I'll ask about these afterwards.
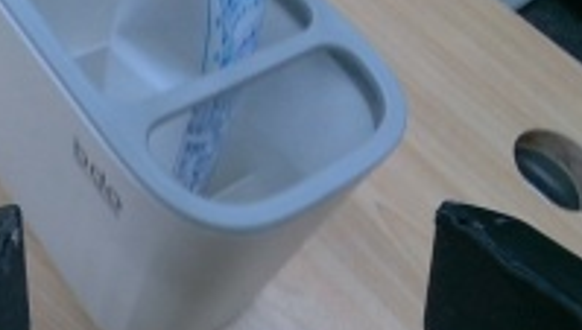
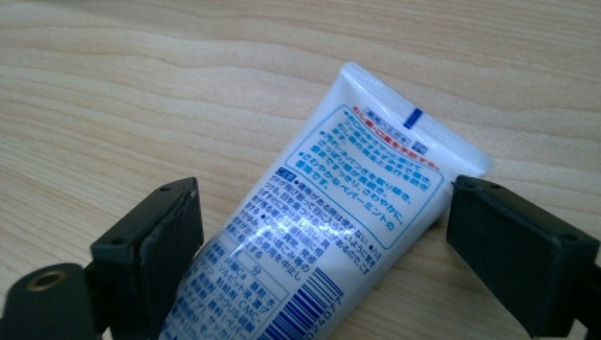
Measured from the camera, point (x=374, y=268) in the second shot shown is 9.1 cm away.
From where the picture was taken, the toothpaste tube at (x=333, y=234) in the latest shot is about 8.8 cm away.
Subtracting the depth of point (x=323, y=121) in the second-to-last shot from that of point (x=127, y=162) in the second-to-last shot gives -5.3 cm.
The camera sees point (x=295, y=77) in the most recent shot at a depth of 12.8 cm.
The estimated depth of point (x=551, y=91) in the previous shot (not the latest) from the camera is 38.3 cm.
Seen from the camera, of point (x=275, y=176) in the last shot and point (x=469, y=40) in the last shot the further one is point (x=469, y=40) in the last shot.
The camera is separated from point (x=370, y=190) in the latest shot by 9.5 cm.
